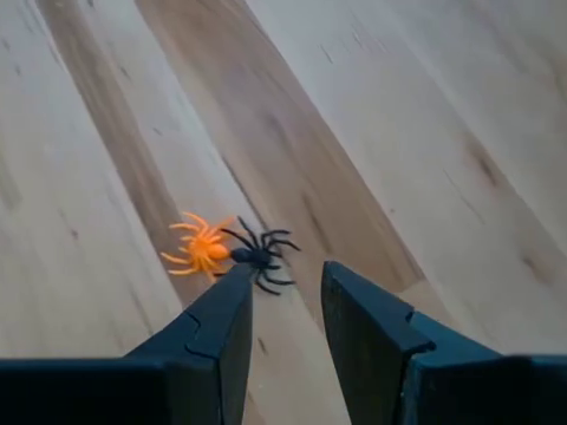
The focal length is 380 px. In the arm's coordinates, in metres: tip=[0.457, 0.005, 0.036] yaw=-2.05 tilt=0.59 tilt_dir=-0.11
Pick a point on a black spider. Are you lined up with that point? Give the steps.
Black spider: pixel (262, 255)
Spot straight below the gripper: (307, 279)
Gap right in the picture: about -0.017 m
Gap up in the picture: about 0.009 m
Picture right, in the arm's axes = (cos(yaw), sin(yaw)) = (cos(-2.05), sin(-2.05)) = (-0.461, -0.887)
Picture up, in the arm's axes = (-sin(yaw), cos(yaw)) = (0.887, -0.461)
Move = gap right * picture right + gap up * picture up = -0.017 * (-0.461, -0.887) + 0.009 * (0.887, -0.461) = (0.016, 0.011) m
New position = tip + move = (0.457, 0.005) + (0.016, 0.011) = (0.473, 0.016) m
Length of the move = sqrt(0.016^2 + 0.011^2) = 0.019 m
Lined up (within 0.02 m)? 0.019 < 0.02, so yes
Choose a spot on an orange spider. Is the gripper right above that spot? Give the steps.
Orange spider: pixel (199, 249)
Spot straight below the gripper: (307, 279)
Gap right in the picture: about -0.044 m
Gap up in the picture: about 0.012 m
Picture right, in the arm's axes = (cos(yaw), sin(yaw)) = (cos(-2.05), sin(-2.05)) = (-0.461, -0.887)
Picture up, in the arm's axes = (-sin(yaw), cos(yaw)) = (0.887, -0.461)
Move = gap right * picture right + gap up * picture up = -0.044 * (-0.461, -0.887) + 0.012 * (0.887, -0.461) = (0.031, 0.033) m
New position = tip + move = (0.457, 0.005) + (0.031, 0.033) = (0.488, 0.038) m
Length of the move = sqrt(0.031^2 + 0.033^2) = 0.045 m
Lined up (within 0.02 m)? 0.045 >= 0.02, so no
